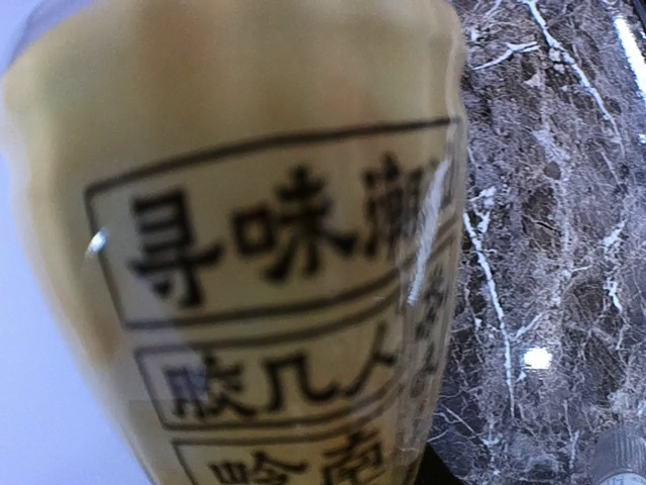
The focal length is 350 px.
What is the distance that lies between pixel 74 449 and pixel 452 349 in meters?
0.62

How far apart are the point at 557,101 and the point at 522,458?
0.35 m

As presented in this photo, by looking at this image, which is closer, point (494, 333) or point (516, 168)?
point (516, 168)

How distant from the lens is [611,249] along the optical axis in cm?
21.5

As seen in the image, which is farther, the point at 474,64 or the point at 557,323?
the point at 474,64

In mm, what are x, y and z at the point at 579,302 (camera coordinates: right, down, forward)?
(230, 51, 237)

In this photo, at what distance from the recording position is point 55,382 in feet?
1.41

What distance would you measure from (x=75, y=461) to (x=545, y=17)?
0.89m

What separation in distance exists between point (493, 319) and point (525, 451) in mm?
151

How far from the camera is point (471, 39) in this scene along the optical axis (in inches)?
11.10

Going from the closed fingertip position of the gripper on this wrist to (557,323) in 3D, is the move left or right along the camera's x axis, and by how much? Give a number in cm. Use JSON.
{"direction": "right", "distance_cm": 21.5}

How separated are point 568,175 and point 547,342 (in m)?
0.15

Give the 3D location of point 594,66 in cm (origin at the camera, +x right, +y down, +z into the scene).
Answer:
(24.3, -15.4, 20.4)

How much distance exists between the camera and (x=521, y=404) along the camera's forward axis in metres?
0.27

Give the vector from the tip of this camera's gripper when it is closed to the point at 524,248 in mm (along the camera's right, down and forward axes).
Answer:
(186, -50, 180)

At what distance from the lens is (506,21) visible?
9.96 inches

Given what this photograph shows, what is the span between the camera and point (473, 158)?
0.30 m

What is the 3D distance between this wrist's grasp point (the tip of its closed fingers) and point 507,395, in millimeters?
286

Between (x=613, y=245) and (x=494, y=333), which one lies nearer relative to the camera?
(x=613, y=245)

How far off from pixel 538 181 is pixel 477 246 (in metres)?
0.09

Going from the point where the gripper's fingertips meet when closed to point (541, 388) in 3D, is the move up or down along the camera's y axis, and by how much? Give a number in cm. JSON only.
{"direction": "down", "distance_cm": 8.3}

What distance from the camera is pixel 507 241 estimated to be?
28.4cm

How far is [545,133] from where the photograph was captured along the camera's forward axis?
0.815 feet

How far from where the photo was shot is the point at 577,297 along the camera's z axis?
23.8 cm

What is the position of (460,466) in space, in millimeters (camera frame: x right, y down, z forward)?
(168, 255, 317)
